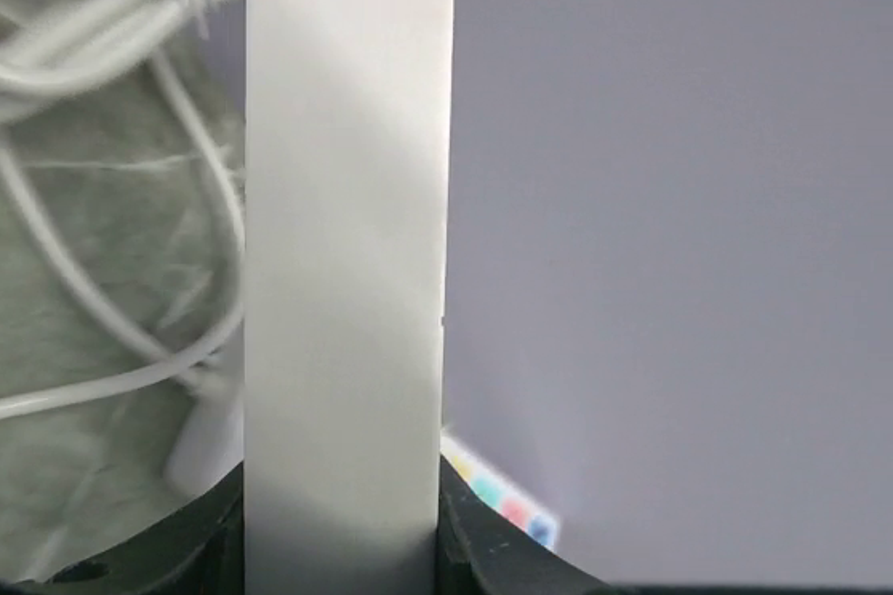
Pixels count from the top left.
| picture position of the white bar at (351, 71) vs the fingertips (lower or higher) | higher |
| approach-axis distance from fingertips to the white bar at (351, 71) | 1.3 cm |
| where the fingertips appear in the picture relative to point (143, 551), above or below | above |
